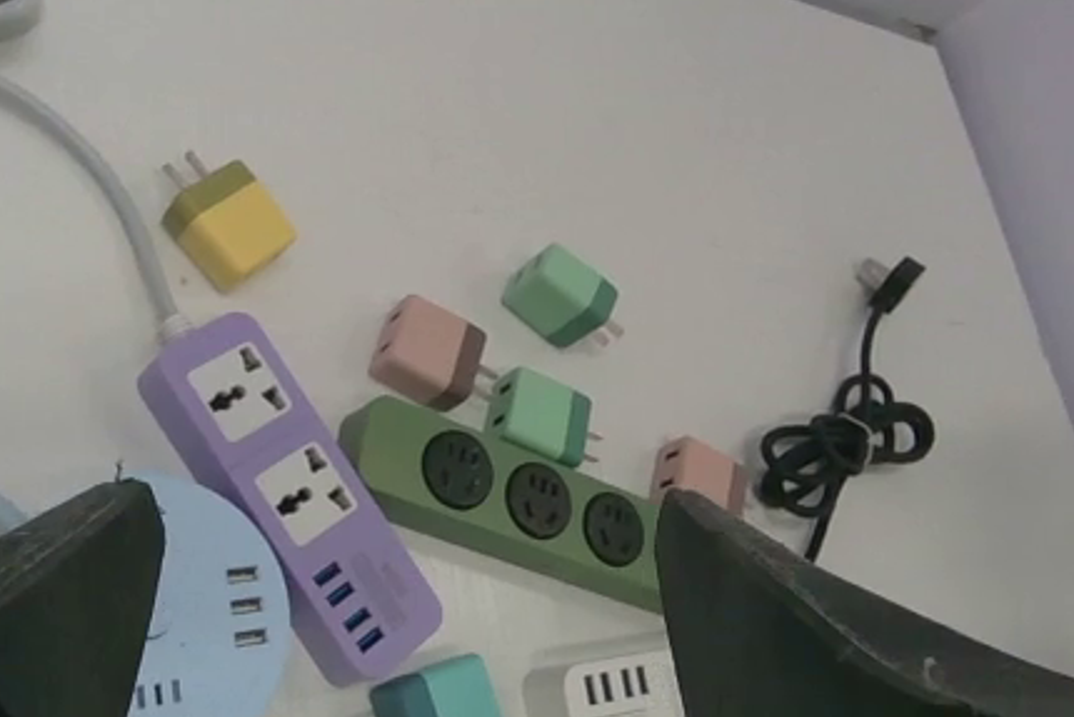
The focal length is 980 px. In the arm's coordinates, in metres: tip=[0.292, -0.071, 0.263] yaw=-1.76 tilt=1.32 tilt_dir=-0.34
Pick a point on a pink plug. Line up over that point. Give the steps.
Pink plug: pixel (428, 353)
Spot straight below the gripper: (75, 666)
Gap right in the picture ≈ 0.134 m
Gap up in the picture ≈ 0.148 m
Picture right, in the arm's axes = (cos(yaw), sin(yaw)) = (cos(-1.76), sin(-1.76)) = (-0.188, -0.982)
Picture up, in the arm's axes = (-sin(yaw), cos(yaw)) = (0.982, -0.188)
Move = gap right * picture right + gap up * picture up = 0.134 * (-0.188, -0.982) + 0.148 * (0.982, -0.188) = (0.120, -0.159) m
Goal = tip + move = (0.292, -0.071) + (0.120, -0.159) = (0.412, -0.230) m
Length of the move = sqrt(0.120^2 + (-0.159)^2) = 0.199 m
Lined up to begin with (within 0.02 m)? 0.199 >= 0.02, so no
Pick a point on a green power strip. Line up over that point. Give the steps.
Green power strip: pixel (450, 483)
Spot straight below the gripper: (75, 666)
Gap right in the picture ≈ 0.143 m
Gap up in the picture ≈ 0.086 m
Picture right, in the arm's axes = (cos(yaw), sin(yaw)) = (cos(-1.76), sin(-1.76)) = (-0.188, -0.982)
Picture up, in the arm's axes = (-sin(yaw), cos(yaw)) = (0.982, -0.188)
Move = gap right * picture right + gap up * picture up = 0.143 * (-0.188, -0.982) + 0.086 * (0.982, -0.188) = (0.058, -0.157) m
Goal = tip + move = (0.292, -0.071) + (0.058, -0.157) = (0.350, -0.228) m
Length of the move = sqrt(0.058^2 + (-0.157)^2) = 0.167 m
Lined up to begin with (within 0.02 m)? 0.167 >= 0.02, so no
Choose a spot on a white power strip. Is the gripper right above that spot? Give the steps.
White power strip: pixel (605, 715)
Spot straight below the gripper: (75, 666)
Gap right in the picture ≈ 0.225 m
Gap up in the picture ≈ -0.010 m
Picture right, in the arm's axes = (cos(yaw), sin(yaw)) = (cos(-1.76), sin(-1.76)) = (-0.188, -0.982)
Picture up, in the arm's axes = (-sin(yaw), cos(yaw)) = (0.982, -0.188)
Move = gap right * picture right + gap up * picture up = 0.225 * (-0.188, -0.982) + (-0.010) * (0.982, -0.188) = (-0.052, -0.219) m
Goal = tip + move = (0.292, -0.071) + (-0.052, -0.219) = (0.240, -0.290) m
Length of the move = sqrt((-0.052)^2 + (-0.219)^2) = 0.225 m
Lined up (within 0.02 m)? 0.225 >= 0.02, so no
